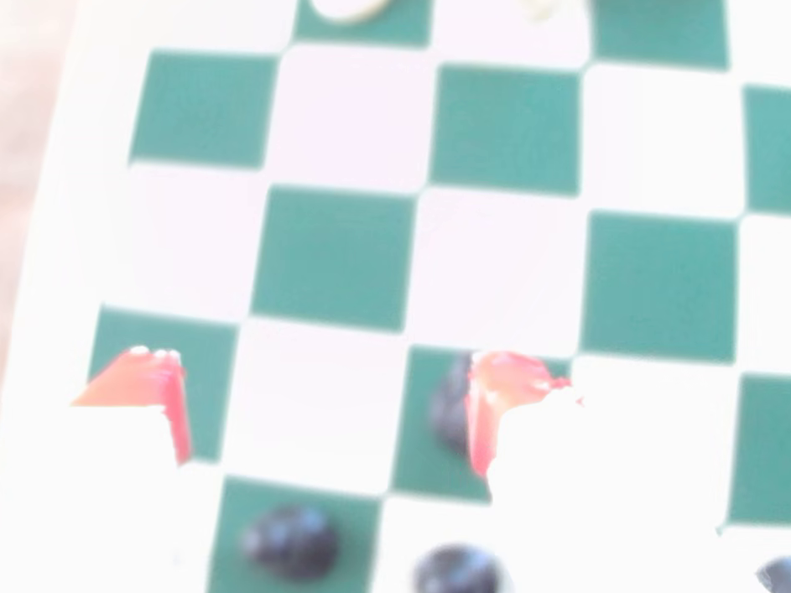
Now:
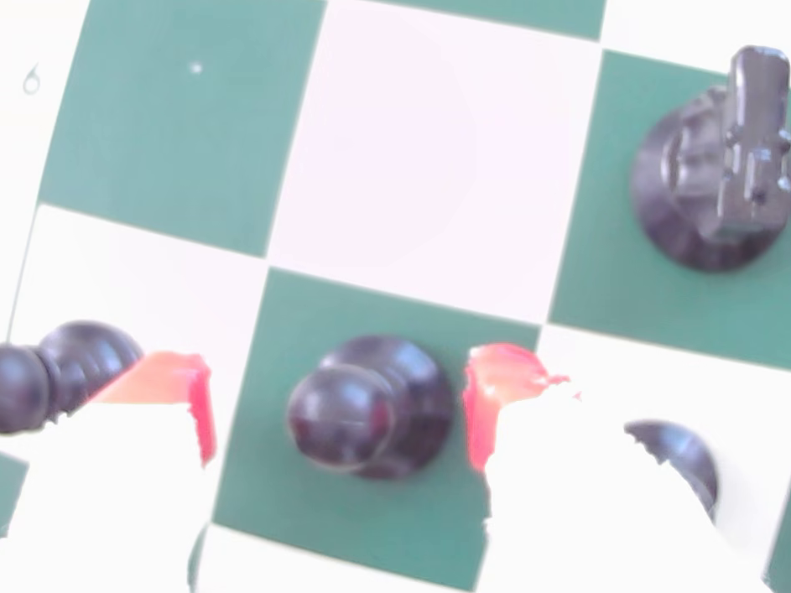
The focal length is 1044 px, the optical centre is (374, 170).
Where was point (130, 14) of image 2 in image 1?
[126, 319]
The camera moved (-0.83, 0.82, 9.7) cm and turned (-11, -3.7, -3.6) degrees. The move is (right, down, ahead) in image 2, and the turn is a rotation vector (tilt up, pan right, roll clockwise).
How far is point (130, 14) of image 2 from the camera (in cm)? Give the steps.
Match in image 1: (126, 319)
Lens distortion: too large to triangulate
Estimated depth: about 14.6 cm
